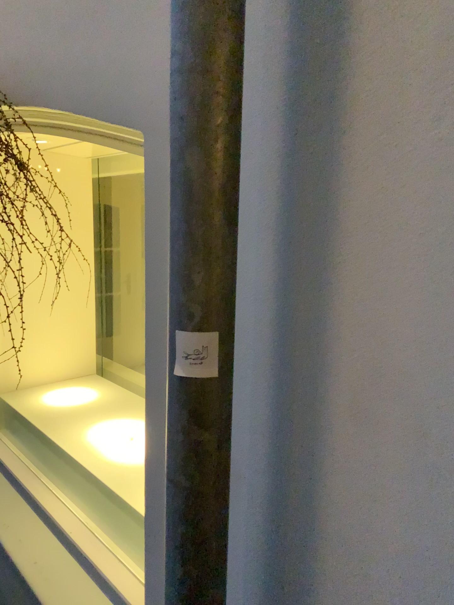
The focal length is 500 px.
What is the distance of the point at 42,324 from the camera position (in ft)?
7.21

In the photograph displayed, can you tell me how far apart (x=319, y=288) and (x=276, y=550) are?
0.36 m

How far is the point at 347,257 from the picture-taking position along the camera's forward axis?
21.9 inches

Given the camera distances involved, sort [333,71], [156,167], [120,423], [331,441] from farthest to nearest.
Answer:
[120,423], [156,167], [331,441], [333,71]

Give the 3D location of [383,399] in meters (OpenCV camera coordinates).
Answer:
(0.17, 0.11, 0.54)

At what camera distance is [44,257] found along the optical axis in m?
1.18

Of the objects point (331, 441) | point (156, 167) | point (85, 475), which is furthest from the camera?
point (85, 475)

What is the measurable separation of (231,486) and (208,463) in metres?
0.21

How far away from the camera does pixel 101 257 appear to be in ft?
7.32

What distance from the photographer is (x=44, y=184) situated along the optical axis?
48.9 inches

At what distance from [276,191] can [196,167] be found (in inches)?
5.9

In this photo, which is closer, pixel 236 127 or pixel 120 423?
pixel 236 127

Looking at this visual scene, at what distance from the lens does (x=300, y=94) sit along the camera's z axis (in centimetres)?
59

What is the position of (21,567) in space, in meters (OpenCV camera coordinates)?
(-0.62, 0.82, 1.51)

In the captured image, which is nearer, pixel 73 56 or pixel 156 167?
pixel 156 167

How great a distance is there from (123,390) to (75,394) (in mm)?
215

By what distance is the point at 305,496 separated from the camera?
2.07 feet

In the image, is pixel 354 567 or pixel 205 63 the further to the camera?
pixel 354 567

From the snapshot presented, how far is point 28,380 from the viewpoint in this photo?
2334 mm

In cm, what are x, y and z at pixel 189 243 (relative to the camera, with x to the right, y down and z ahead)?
(-4, -5, 52)

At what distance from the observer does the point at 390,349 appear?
1.72 feet

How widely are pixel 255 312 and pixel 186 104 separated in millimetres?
284

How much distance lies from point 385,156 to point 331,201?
0.26ft
